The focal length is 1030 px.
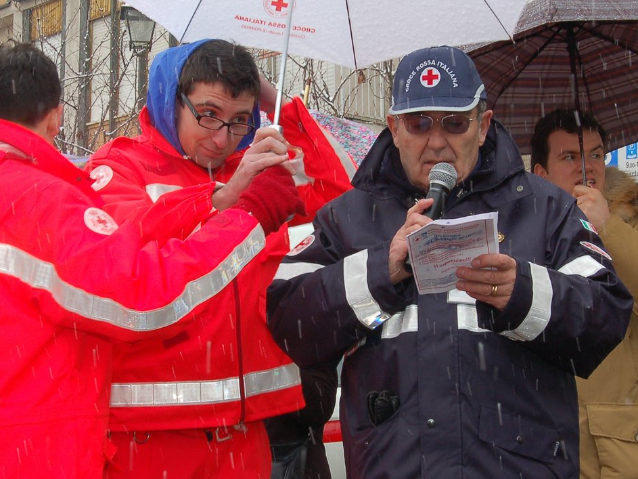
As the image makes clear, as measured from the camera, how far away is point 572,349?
9.74 ft

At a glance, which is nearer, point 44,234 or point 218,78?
point 44,234

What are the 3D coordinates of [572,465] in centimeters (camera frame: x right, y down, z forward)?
(72, 64, 295)

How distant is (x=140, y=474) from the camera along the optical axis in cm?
321

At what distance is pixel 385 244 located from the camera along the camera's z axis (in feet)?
10.1

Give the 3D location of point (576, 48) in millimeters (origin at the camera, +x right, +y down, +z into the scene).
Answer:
(1176, -871, 4694)

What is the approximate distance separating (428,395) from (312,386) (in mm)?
1226

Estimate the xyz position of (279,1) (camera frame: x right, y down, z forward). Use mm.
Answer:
(-154, -919, 3938)

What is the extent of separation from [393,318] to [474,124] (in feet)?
2.27

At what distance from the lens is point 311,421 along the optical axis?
4131 mm

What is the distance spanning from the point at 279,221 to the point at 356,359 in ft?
1.61

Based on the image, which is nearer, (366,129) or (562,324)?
(562,324)

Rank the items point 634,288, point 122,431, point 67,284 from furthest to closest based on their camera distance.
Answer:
point 634,288 → point 122,431 → point 67,284

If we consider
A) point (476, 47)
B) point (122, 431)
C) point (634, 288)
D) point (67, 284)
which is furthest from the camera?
point (476, 47)

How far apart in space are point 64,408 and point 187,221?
698 millimetres

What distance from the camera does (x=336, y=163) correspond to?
4.06 meters

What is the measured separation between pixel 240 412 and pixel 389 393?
554 mm

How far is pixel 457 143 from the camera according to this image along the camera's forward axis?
326cm

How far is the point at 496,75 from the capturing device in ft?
16.3

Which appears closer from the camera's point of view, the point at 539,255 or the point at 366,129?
the point at 539,255

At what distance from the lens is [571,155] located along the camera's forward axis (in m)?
4.45

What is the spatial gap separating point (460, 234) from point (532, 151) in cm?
210

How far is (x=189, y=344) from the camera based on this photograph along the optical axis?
10.8 feet
